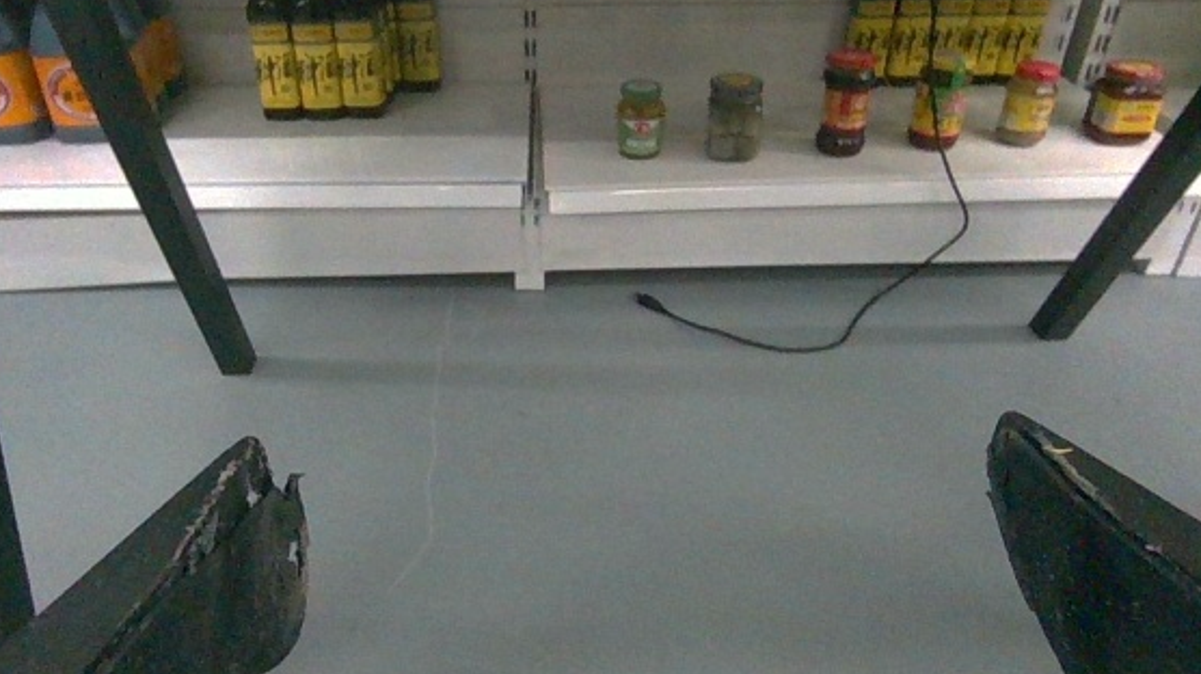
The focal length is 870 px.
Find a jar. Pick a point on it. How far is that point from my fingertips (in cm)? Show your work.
Where the fingertips would meet: at (621, 451), depth ≈ 10.0 cm
Jar: at (1128, 96), depth ≈ 119.4 cm
Forward = object depth − fingertip depth = 119.4 − 10.0 = 109.4 cm
Right of the fingertips ≈ 80.1 cm
Down from the fingertips ≈ -24.2 cm
Straight-line distance = √(forward² + right² + down²) = √(109.4² + 80.1² + (-24.2)²) = 137.7 cm
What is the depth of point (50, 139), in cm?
127.0
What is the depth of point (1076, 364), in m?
1.08
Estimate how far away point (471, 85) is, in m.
1.46
